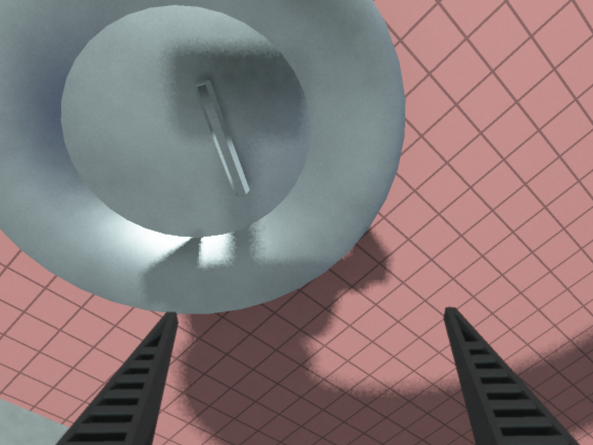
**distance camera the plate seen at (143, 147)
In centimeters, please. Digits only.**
23.2

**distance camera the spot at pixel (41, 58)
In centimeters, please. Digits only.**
20.4

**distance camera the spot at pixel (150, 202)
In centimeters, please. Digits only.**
24.7

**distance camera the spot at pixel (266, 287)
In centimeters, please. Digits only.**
26.9

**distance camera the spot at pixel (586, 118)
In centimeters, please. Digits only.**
25.3

